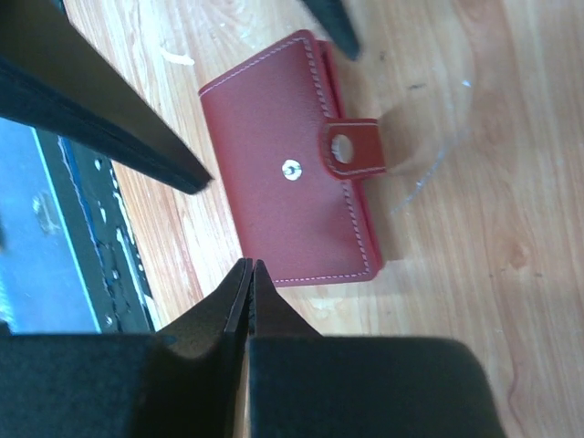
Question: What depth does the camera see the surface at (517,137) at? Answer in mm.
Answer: 135 millimetres

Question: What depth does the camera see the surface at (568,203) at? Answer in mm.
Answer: 131 millimetres

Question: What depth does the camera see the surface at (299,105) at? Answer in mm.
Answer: 161 millimetres

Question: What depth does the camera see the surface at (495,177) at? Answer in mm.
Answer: 142 millimetres

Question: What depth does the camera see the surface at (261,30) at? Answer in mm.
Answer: 185 millimetres

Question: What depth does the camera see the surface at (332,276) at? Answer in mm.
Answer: 173 millimetres

